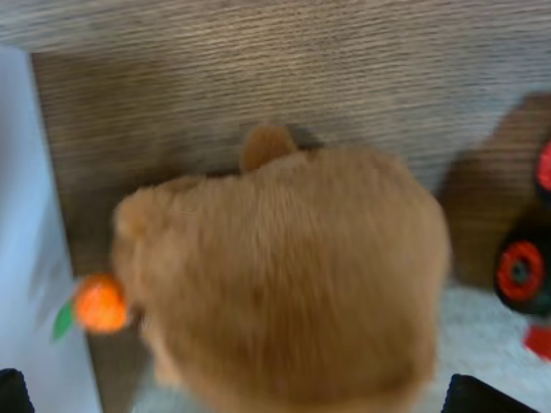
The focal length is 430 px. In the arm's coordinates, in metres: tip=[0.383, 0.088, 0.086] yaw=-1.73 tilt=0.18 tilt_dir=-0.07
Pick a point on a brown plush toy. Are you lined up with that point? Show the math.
Brown plush toy: at (282, 259)
Going straight down, the gripper lands at: (235, 365)
Offset right in the image ≈ 0.011 m
Offset up in the image ≈ 0.025 m
Image right, in the arm's axes = (cos(yaw), sin(yaw)) = (cos(-1.73), sin(-1.73)) = (-0.159, -0.987)
Image up, in the arm's axes = (-sin(yaw), cos(yaw)) = (0.987, -0.159)
Move = offset right × image right + offset up × image up = 0.011 × (-0.159, -0.987) + 0.025 × (0.987, -0.159) = (0.023, -0.015) m
New position = tip + move = (0.383, 0.088) + (0.023, -0.015) = (0.406, 0.073) m
Length of the move = √(0.023² + (-0.015)²) = 0.027 m
Lined up (within 0.02 m)? 0.027 ≥ 0.02, so no
